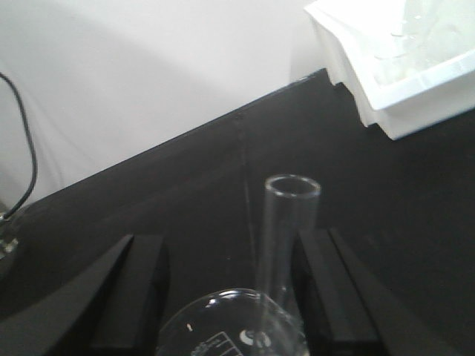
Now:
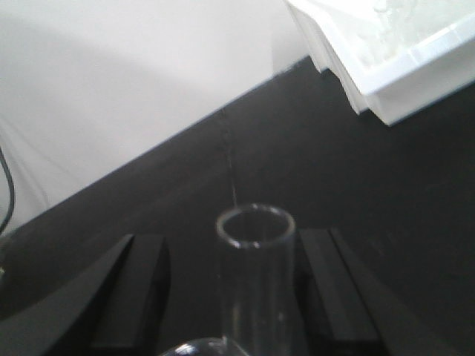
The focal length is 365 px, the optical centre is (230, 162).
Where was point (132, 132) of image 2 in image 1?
[151, 123]
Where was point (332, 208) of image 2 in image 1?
[336, 207]
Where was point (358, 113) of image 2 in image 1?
[366, 125]
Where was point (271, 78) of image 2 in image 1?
[287, 86]
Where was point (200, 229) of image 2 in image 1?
[212, 217]
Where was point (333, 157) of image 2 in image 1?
[340, 163]
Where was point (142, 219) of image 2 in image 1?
[156, 204]
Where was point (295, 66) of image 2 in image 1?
[310, 76]
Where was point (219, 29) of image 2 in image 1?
[244, 36]
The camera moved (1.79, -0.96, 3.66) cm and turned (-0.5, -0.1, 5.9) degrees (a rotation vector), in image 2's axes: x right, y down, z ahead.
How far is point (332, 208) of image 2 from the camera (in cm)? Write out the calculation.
In image 1: (336, 207)
Lens distortion: small
Corrected for the turn = (336, 207) rotated by (0.5, 0.1, -5.9) degrees = (340, 193)
Parallax in y = 193 - 208 = -15 px
Pixels from centre = 193 - 162 = 31 px
Depth = (focal length × move down - pixels from centre × move ahead) / parallax = (365 × (-0.96) - 31 × 3.66) / (-15) = (-350.4 - 113.46) / (-15) = -463.86 / (-15) = 30.9 cm
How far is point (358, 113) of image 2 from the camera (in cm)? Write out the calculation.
In image 1: (366, 125)
Lens distortion: small
Corrected for the turn = (366, 125) rotated by (0.5, 0.1, -5.9) degrees = (362, 108)
Parallax in y = 108 - 113 = -5 px, too small to triangulate
Estimated depth ≈ 38.6 cm
